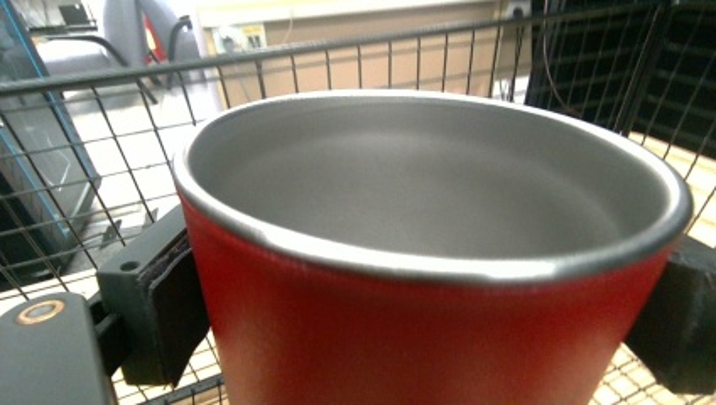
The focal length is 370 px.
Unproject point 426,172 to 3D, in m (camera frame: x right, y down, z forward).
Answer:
(0.026, -0.011, 0.139)

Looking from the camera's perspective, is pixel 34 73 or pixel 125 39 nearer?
pixel 34 73

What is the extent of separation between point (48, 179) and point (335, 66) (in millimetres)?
1068

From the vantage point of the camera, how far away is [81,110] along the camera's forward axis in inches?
102.51

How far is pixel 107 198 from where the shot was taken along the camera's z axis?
5.322ft

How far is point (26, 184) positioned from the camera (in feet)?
3.506

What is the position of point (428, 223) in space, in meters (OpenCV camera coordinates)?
(0.027, 0.008, 0.142)

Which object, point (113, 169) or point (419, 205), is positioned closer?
point (419, 205)

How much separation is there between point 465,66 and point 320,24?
27.15 inches

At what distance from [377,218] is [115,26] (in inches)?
125.58

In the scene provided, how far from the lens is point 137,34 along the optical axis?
267.3 centimetres

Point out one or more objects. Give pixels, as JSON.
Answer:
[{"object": "red cup", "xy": [439, 279]}]

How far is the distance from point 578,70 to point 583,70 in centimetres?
2.2

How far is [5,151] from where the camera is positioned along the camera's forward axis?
3.296 ft

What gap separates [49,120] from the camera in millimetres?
1303

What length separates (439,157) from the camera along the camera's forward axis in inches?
5.32

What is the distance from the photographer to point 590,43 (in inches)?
45.76

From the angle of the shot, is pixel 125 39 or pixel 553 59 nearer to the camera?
pixel 553 59
